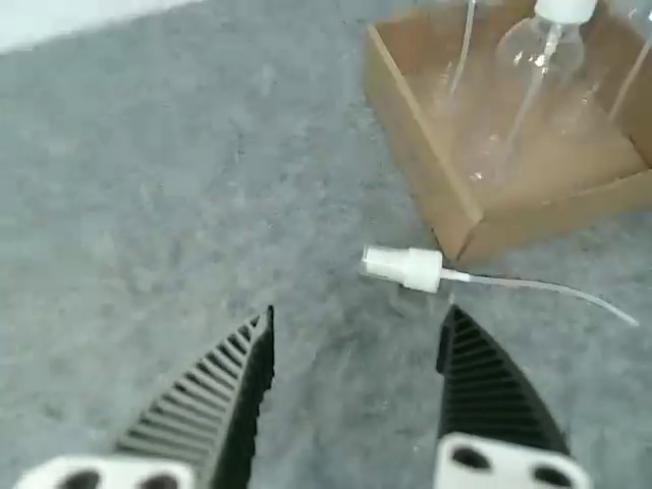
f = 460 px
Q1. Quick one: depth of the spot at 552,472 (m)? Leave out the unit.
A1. 0.073

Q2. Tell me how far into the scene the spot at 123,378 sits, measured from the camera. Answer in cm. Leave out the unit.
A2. 22.8

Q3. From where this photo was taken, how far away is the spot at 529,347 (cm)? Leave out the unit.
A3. 22.5

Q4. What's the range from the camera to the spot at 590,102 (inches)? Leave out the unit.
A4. 11.2

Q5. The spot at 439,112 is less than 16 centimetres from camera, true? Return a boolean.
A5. False

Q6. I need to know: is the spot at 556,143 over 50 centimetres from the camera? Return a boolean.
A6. False

